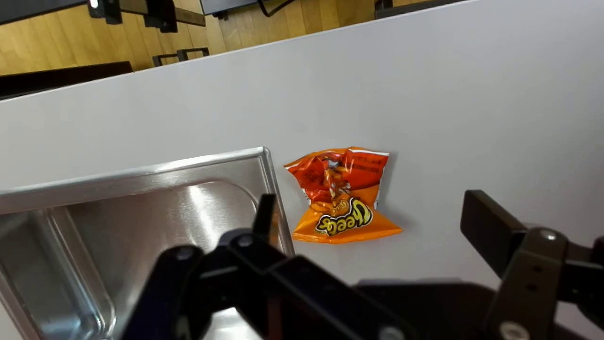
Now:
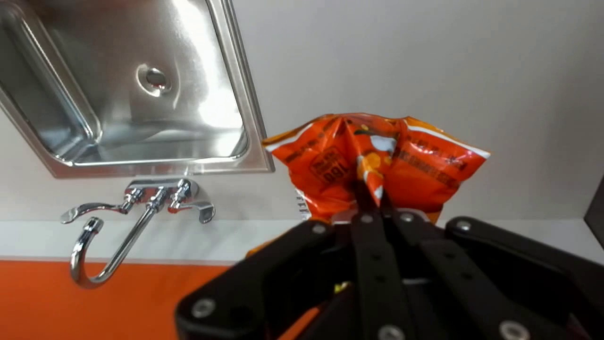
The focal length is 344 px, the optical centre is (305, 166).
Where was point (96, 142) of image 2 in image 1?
[107, 335]
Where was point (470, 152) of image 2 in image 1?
moved
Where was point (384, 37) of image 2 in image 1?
[445, 235]
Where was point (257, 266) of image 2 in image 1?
on the gripper
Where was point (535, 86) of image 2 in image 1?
out of view
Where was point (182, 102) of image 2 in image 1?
hidden
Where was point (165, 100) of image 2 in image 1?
hidden
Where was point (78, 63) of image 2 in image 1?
[99, 249]
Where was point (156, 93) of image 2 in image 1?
hidden
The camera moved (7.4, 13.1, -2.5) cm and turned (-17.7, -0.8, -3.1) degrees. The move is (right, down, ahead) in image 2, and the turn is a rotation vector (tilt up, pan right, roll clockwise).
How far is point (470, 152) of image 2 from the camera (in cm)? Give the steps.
In image 1: it moved, so can't triangulate
Depth ≈ 14.9 cm
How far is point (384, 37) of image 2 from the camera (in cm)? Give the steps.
In image 1: (445, 235)
Lens distortion: small
Corrected for the turn = (445, 235) rotated by (17.7, 0.8, 3.1) degrees = (447, 135)
Disparity in y = 135 − 37 = 98 px
Pixels from centre = 135 − 166 = -31 px
Depth = (focal length × move down − pixels from centre × move ahead) / disparity = (344 × 13.1 − (-31) × (-2.5)) / 98 = (4506.4 − 77.5) / 98 = 4428.9 / 98 = 45.2 cm
